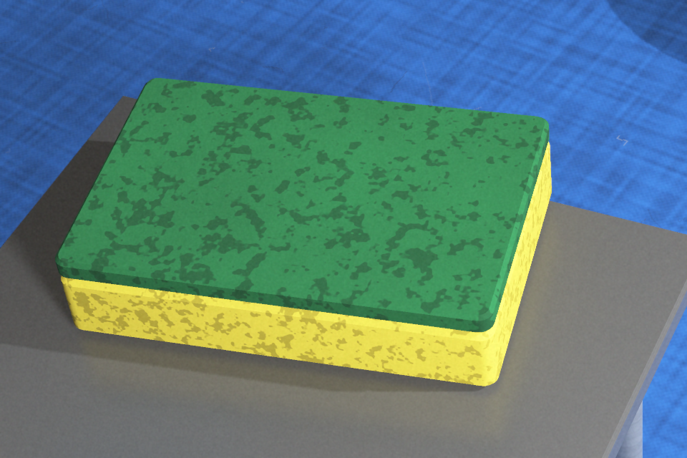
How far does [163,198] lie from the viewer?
0.489 m

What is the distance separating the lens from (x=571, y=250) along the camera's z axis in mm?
497

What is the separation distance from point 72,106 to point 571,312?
26.6 centimetres

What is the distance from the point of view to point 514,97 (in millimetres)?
667

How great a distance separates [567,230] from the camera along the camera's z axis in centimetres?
50.3

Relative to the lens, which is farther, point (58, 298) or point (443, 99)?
point (443, 99)

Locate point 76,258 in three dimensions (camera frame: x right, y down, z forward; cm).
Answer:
(-6.6, 0.7, 47.7)

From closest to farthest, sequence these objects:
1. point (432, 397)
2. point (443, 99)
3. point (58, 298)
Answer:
point (432, 397) < point (58, 298) < point (443, 99)

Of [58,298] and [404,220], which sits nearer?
[404,220]

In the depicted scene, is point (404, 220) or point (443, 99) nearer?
point (404, 220)

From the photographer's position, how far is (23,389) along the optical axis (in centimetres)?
48.4

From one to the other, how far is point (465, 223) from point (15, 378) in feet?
0.395

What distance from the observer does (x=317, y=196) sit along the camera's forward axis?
48.4cm

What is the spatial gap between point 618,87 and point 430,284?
0.229m

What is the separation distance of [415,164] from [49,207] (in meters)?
0.109

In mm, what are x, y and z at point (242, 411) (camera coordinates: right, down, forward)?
(-25, 45, 471)

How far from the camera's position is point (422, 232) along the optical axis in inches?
18.54

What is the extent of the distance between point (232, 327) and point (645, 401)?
0.488ft

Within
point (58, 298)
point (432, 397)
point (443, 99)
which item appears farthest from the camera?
point (443, 99)

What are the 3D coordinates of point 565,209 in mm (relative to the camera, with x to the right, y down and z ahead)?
(59, -5, 509)

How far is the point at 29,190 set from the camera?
25.98 inches

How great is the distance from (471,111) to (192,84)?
0.077m

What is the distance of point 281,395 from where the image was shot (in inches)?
18.62
